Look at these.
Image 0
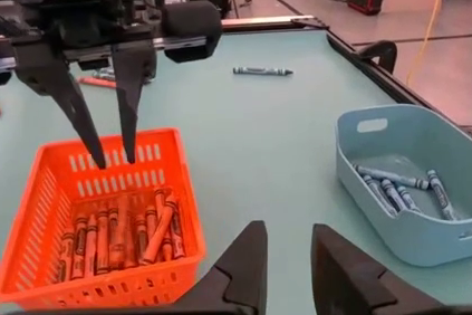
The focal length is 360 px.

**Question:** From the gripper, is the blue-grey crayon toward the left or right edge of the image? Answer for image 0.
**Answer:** Right

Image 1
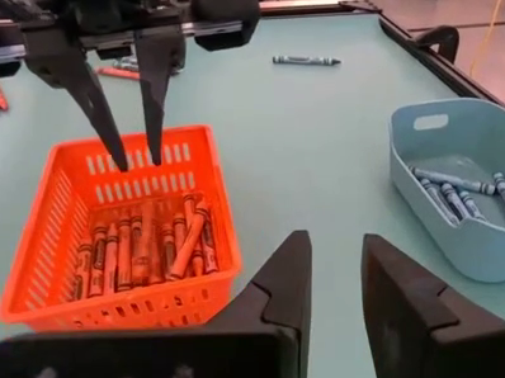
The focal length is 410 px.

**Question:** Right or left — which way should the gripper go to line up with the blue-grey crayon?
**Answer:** Right

